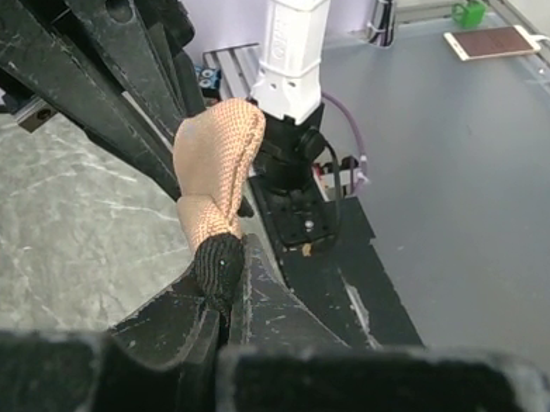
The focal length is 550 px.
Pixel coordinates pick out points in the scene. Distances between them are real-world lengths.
Q: If I drew a straight line from the point at 469,108 to the point at 476,10, how long would it be?
A: Roughly 241 millimetres
Q: Which object has the greater depth, the point at 148,89 or the point at 469,108?
A: The point at 469,108
Q: Find the distance between the point at 85,204 and the camera.
A: Roughly 690 millimetres
Q: How much distance separates the camera from the point at 165,49?
A: Roughly 182 millimetres
Q: Could you work out the distance between the point at 303,54 and the point at 85,204?
A: Roughly 350 millimetres
Q: Figure out whether the point at 508,49 or the point at 303,54 is nearer the camera.
A: The point at 303,54
Q: Roughly how far is the point at 165,49 from the point at 148,89 in the actual scene?
A: Roughly 25 millimetres
Q: Camera distance of the point at 476,10?
A: Roughly 954 millimetres
